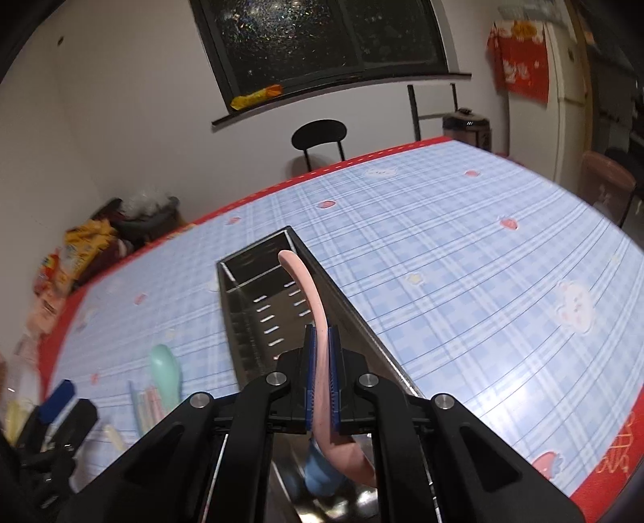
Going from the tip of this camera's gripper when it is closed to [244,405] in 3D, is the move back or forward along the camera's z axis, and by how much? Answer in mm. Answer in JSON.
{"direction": "back", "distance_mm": 64}

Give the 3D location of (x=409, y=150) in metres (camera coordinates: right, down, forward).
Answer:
(0.202, -0.266, 0.493)

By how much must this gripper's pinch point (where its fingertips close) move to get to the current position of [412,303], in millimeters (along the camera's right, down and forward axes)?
(80, -5, 78)

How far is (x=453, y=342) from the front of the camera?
0.17 metres

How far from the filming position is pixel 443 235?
26.1cm

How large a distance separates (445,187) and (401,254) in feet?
0.58

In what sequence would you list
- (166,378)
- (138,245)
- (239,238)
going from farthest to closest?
(138,245)
(239,238)
(166,378)

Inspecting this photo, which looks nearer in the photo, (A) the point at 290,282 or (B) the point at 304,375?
(B) the point at 304,375

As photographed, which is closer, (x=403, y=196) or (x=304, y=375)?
(x=304, y=375)

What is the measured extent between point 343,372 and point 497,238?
254 mm

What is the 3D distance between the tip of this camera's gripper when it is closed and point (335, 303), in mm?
59

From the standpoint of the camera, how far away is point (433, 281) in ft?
0.71

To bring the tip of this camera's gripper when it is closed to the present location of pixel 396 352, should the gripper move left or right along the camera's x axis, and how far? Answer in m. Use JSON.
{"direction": "right", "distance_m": 0.058}

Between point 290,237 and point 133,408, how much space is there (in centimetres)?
27.3

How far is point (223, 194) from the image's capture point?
3.822 feet

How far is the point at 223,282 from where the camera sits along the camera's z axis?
0.766 feet

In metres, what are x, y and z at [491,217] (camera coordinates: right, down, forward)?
(0.219, -0.064, 0.259)

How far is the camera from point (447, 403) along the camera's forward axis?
0.06 meters

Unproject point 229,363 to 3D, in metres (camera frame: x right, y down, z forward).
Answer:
(-0.085, 0.089, 0.209)

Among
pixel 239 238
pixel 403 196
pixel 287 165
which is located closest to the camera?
pixel 403 196

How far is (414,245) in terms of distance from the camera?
0.855 feet

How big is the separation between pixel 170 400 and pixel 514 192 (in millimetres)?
522

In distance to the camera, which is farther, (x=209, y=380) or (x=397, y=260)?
(x=397, y=260)

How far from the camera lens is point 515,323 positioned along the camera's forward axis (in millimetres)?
156

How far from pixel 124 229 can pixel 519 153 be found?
234.1 cm

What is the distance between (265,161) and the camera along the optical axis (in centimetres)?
113.6

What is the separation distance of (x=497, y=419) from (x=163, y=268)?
0.50m
